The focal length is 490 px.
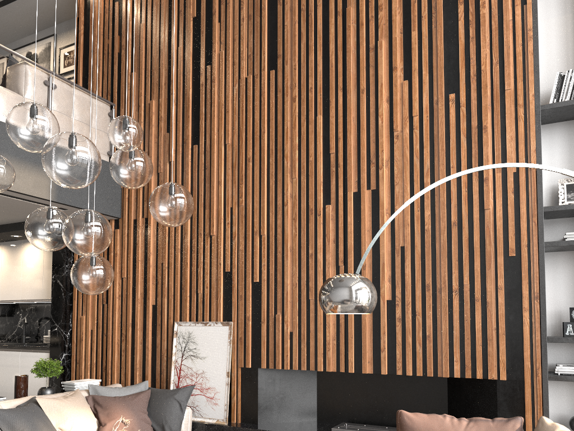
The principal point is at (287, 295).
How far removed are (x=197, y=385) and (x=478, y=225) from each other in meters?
3.03

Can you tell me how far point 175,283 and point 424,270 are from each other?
2632 millimetres

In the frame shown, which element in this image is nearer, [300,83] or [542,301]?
[542,301]

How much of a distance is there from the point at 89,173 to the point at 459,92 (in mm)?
3215

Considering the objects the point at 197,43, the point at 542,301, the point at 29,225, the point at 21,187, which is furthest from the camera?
the point at 197,43

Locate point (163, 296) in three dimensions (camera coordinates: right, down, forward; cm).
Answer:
(-133, 1, 530)

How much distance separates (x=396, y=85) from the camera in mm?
4262

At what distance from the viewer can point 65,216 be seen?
2608 millimetres

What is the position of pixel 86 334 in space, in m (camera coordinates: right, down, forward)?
(-2.37, 0.46, 5.80)

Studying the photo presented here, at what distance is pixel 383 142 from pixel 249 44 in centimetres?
187

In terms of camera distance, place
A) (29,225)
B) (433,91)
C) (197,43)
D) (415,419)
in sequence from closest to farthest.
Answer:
(29,225), (415,419), (433,91), (197,43)

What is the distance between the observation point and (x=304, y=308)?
456 centimetres

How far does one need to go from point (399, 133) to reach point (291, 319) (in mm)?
1907

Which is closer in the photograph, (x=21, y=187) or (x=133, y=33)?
(x=21, y=187)

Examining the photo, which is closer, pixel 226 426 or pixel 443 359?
pixel 443 359

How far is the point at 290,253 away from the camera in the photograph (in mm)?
4663

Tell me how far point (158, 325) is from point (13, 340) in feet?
10.5

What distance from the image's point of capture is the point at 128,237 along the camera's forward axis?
18.3 feet

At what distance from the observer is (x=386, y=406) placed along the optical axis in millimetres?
4639

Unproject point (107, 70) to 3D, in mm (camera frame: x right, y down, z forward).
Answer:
(-2154, -2704, 5902)

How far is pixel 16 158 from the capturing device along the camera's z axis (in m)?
4.53

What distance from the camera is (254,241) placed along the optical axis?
483 cm

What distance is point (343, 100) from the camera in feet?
14.8
